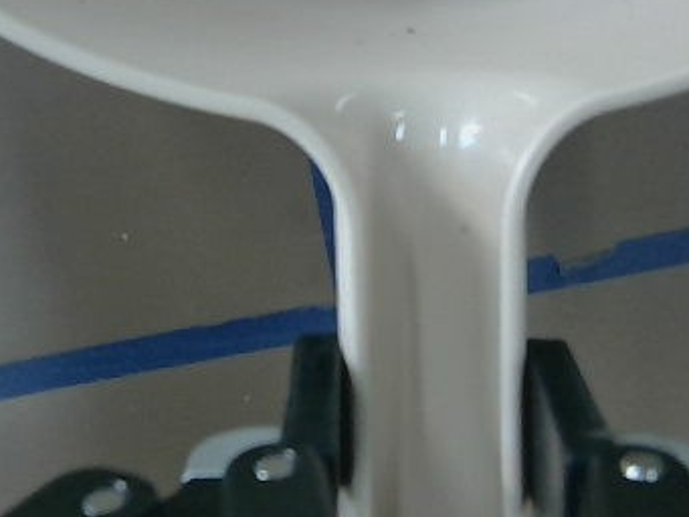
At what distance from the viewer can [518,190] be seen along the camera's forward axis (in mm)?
151

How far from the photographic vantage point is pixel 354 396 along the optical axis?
14.9 cm

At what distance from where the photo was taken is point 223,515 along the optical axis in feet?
0.325

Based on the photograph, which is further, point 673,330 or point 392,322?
point 673,330

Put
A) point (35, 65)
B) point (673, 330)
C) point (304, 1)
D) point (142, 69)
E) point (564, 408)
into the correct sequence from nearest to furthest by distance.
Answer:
1. point (564, 408)
2. point (142, 69)
3. point (304, 1)
4. point (35, 65)
5. point (673, 330)

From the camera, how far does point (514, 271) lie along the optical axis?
0.150 m

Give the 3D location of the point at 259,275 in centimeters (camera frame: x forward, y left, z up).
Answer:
(25.1, 2.3, -0.4)

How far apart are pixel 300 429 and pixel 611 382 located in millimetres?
158

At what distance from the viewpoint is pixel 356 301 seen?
151 mm

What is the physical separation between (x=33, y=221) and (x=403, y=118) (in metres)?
0.128

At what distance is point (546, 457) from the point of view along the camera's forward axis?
5.16 inches

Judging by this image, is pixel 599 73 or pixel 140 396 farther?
pixel 140 396

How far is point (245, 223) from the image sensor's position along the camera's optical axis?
248 mm

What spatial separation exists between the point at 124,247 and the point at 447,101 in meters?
0.120

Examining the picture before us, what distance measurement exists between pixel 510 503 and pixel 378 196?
0.053 m

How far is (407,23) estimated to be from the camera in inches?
6.98

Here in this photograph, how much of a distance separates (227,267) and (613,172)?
4.18 inches

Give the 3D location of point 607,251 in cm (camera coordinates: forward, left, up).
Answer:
(25.3, -7.1, 0.2)

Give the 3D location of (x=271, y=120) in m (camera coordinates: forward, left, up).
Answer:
(0.151, 0.012, 0.023)

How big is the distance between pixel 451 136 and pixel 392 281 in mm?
27

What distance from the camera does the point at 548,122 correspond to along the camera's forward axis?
0.151 m

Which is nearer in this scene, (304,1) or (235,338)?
(304,1)

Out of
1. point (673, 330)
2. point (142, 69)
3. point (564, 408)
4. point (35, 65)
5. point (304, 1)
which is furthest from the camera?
point (673, 330)
